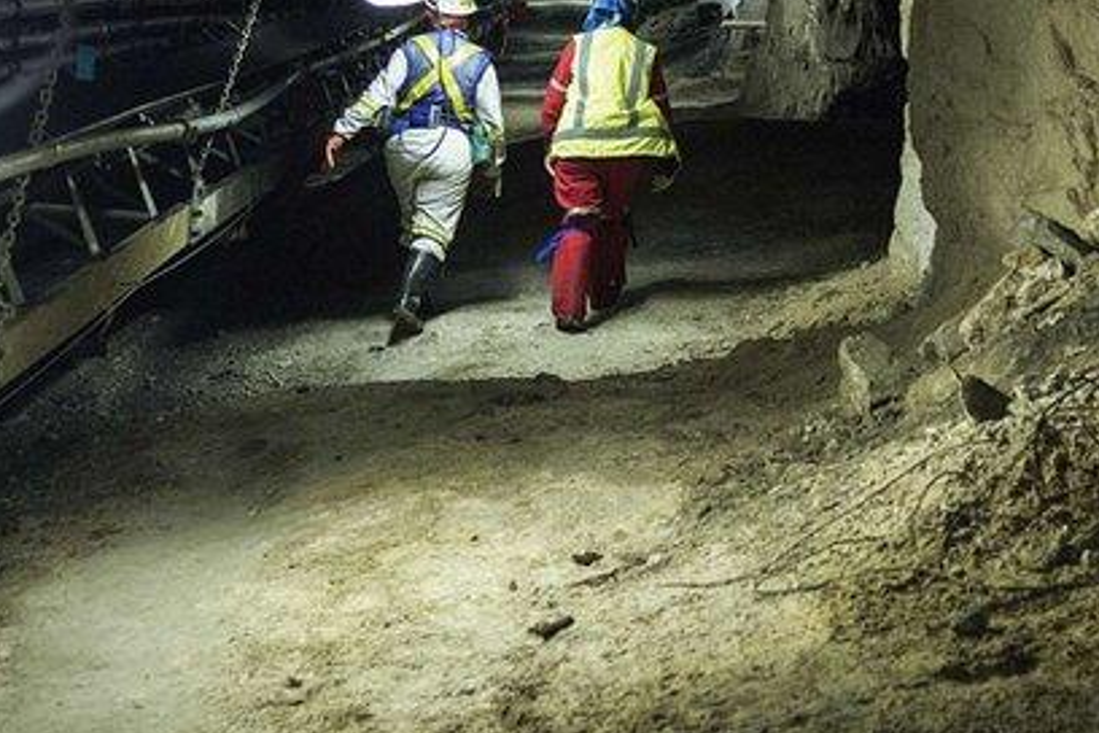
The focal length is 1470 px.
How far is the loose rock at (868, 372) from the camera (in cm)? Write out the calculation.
Edge pixels: (867, 332), (867, 413)
Real span ≈ 33.5 cm
Span in the image = 413 - 332 = 81 px
Distance = focal length * real span / span in the image = 1470 * 33.5 / 81 = 608.0 cm
